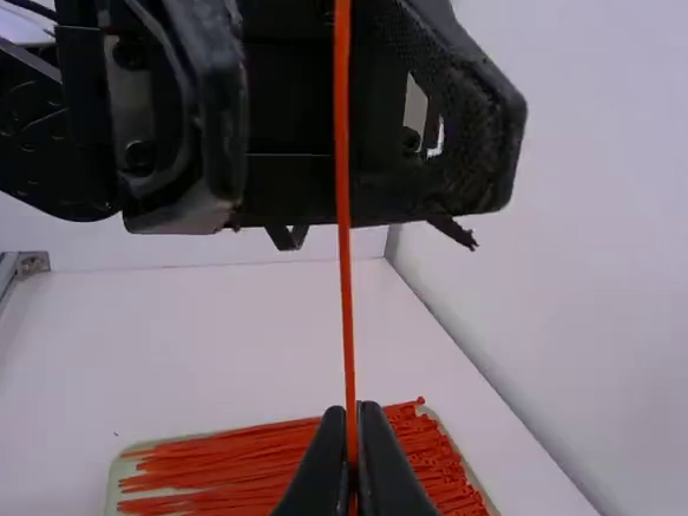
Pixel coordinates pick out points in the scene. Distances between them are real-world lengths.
What is the Euclidean distance between pixel column 38, row 96 and pixel column 449, row 21? Don't use digits.
Seven inches
How much farther from the camera is pixel column 91, row 286 than pixel column 365, row 19? Don't use digits.
Twenty-five inches
What's the z-distance of pixel column 449, row 21 from the camera? Don't use digits.
Three inches
I'm checking: pixel column 591, row 196 further than 9 inches from the camera?
Yes
For the log: distance between pixel column 503, row 439 and pixel column 91, row 286? Don't use digits.
Twenty-six inches
Determine whether pixel column 266, row 194 is located at a distance greater than 9 inches from the camera.
No
whether pixel column 503, row 439 is farther from the viewer than pixel column 38, row 96
Yes
